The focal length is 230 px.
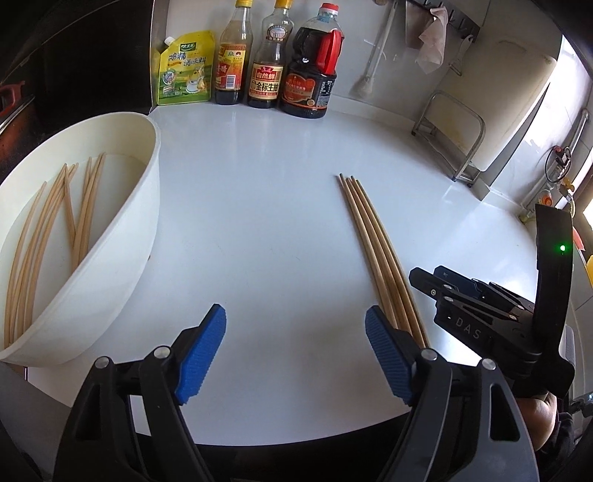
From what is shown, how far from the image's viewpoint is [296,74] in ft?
1.09

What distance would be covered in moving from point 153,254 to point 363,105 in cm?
55.3

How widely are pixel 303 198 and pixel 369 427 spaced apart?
0.23 meters

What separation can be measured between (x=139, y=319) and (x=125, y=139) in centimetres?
20.8

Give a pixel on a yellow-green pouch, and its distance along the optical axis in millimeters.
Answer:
[185,69], 325 millimeters

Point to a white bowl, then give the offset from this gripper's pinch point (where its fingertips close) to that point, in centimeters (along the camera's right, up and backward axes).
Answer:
(122, 237), offset (-9.8, 4.1, 2.9)

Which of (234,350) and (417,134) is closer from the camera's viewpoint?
(234,350)

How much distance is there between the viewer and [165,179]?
229mm

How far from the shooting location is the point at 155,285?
6.20 inches

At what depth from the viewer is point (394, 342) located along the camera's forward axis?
0.08 metres

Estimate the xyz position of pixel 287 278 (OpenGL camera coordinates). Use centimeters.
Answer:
(-0.7, -2.5, -18.9)

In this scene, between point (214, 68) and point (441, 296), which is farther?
point (214, 68)

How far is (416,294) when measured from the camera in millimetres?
207

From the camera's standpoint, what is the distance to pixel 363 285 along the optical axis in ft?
0.66

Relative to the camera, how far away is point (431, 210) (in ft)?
1.00

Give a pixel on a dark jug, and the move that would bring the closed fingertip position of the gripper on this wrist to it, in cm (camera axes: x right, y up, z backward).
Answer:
[310, 71], offset (2.6, 36.3, -19.5)

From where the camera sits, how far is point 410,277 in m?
0.19

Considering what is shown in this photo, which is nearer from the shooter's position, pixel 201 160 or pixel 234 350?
pixel 234 350

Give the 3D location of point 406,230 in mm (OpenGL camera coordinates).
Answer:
(138, 23, -260)

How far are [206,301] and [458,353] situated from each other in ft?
0.81
